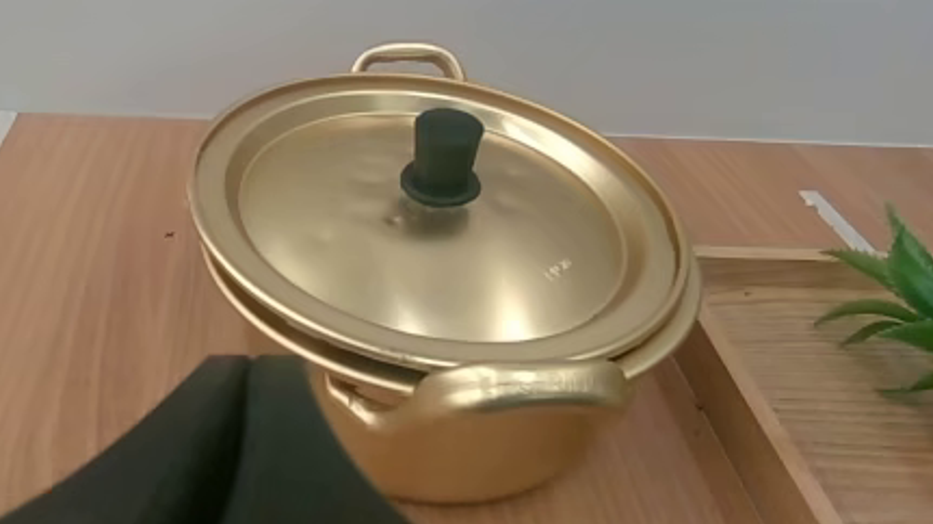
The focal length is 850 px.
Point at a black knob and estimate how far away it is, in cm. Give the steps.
Position in the image: (438, 180)
Edge pixels: (438, 207), (445, 110)
Size in the image = sqrt((445 - 438)**2 + (207 - 110)**2) = 97 px
Real size ~ 3.3 cm
Distance = focal length * real size / size in the image = 850 * 3.3 / 97 = 28.9 cm
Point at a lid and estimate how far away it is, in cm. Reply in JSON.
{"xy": [412, 234], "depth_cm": 27.1}
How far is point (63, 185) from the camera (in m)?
0.421
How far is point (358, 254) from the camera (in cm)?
26.4
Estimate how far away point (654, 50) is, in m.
0.482
